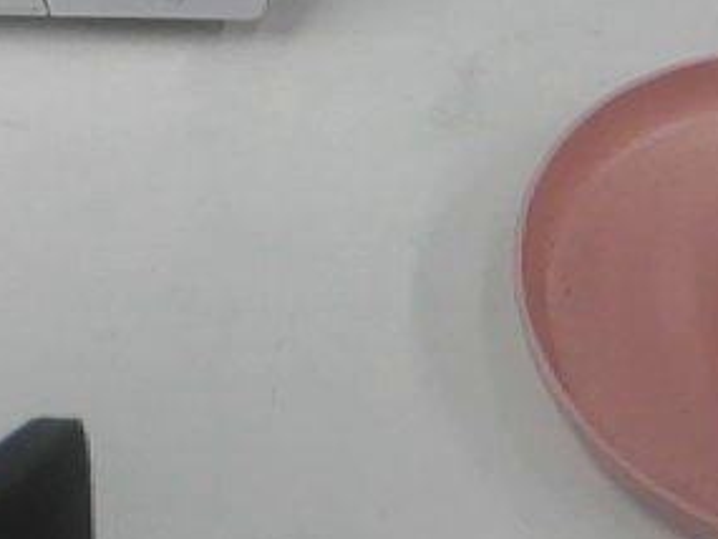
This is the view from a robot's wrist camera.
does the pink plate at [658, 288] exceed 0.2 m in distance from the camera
Yes.
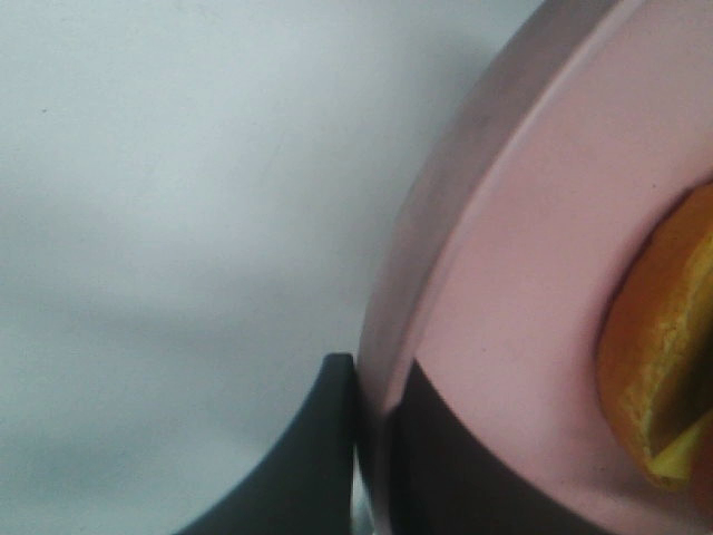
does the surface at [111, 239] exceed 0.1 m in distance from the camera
Yes.
